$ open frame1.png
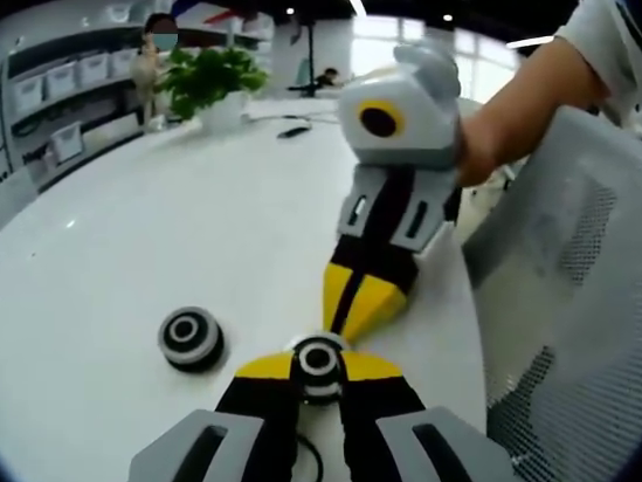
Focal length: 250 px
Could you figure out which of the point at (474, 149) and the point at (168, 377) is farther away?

point at (474, 149)

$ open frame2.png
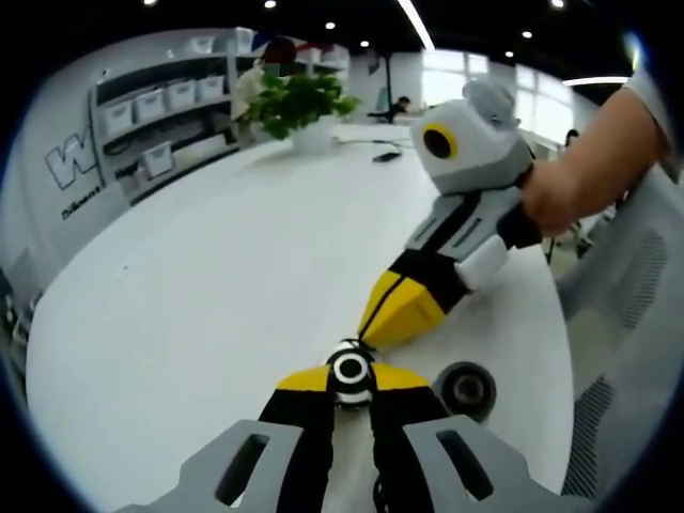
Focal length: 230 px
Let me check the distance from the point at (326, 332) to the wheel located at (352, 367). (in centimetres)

5.1

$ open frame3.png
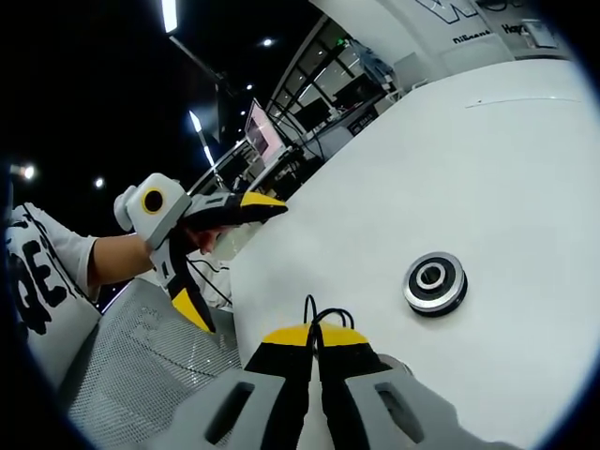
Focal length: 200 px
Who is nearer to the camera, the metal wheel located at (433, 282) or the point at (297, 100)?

metal wheel located at (433, 282)

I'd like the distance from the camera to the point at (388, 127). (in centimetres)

48.4

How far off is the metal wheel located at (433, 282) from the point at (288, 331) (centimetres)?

9.1

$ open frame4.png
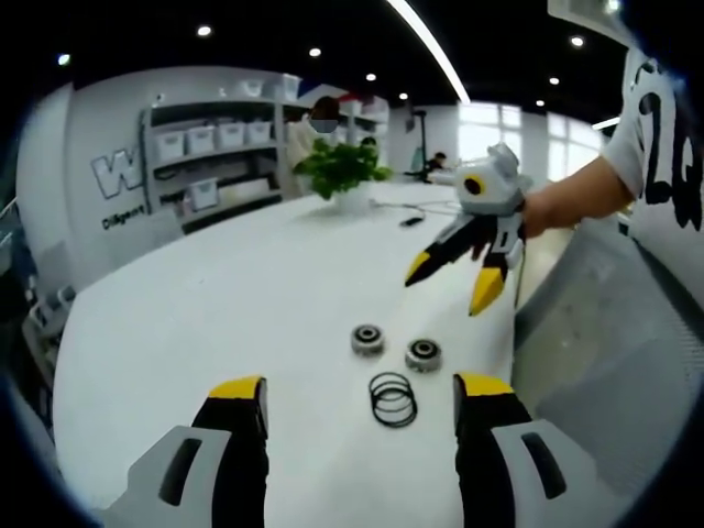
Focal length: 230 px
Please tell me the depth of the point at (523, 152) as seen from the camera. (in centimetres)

359.4

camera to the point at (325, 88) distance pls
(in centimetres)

306.5

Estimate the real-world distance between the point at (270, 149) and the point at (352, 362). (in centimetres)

286.9

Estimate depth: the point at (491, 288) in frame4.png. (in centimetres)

19.3

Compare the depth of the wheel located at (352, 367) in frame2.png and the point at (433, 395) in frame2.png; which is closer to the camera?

point at (433, 395) in frame2.png

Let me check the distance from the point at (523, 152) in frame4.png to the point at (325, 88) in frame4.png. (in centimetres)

415.8

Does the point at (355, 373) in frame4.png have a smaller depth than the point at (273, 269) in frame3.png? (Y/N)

Y

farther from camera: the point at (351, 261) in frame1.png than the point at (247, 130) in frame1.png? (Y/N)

N

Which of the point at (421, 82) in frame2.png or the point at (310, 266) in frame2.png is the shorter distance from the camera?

point at (310, 266) in frame2.png

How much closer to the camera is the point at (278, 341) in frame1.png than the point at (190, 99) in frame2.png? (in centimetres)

113.2

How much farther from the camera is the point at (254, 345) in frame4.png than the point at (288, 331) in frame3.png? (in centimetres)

19.3

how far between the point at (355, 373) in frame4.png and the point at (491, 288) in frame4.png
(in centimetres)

16.8

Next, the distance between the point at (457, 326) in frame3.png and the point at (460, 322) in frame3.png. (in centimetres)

0.3

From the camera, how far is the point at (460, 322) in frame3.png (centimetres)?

8.3

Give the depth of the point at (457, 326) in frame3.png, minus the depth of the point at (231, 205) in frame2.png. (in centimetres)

-30.7

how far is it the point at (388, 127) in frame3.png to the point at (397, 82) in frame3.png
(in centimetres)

193.1

